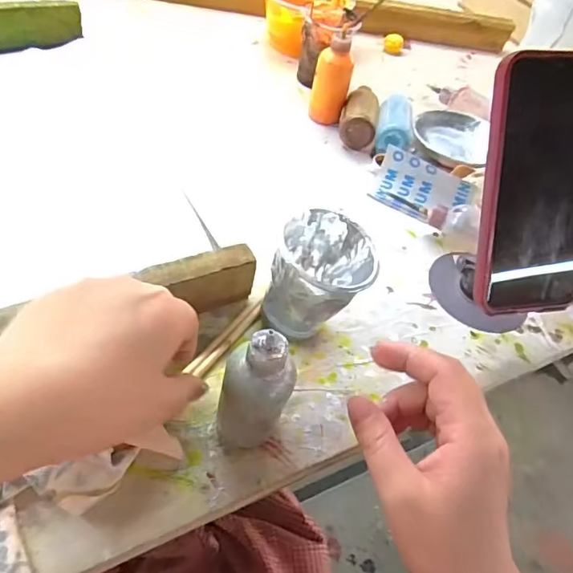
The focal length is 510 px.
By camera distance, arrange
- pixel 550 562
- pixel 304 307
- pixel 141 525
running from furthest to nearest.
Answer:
pixel 550 562 → pixel 304 307 → pixel 141 525

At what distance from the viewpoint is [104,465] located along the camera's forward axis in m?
0.258

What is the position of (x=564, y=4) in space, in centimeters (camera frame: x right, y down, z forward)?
(27.3, -27.7, 49.7)

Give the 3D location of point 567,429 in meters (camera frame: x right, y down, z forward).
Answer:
(0.736, 0.375, 1.323)

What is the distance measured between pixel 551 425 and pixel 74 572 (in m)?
1.361

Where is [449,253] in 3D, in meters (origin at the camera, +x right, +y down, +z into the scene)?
(0.141, -0.028, 0.438)

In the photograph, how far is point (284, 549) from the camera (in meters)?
0.430

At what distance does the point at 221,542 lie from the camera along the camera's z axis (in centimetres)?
43.0

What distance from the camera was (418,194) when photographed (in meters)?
0.475

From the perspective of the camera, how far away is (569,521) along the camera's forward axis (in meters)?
1.216

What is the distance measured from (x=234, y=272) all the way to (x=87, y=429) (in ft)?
0.495

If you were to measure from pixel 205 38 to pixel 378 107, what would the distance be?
24.8cm

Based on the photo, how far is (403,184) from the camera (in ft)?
1.581

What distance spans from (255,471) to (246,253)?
137 millimetres

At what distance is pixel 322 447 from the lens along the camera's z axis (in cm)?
30.6

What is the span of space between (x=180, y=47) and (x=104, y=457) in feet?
1.667

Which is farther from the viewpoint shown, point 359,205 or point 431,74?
point 431,74

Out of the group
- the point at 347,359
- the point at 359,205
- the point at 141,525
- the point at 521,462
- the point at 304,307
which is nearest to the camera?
the point at 141,525

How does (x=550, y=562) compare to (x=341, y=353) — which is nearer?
(x=341, y=353)

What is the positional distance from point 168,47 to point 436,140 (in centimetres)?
33.1

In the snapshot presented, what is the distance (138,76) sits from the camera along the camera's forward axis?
0.559 meters

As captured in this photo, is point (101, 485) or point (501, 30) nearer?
point (101, 485)

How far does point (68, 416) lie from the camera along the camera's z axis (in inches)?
7.81
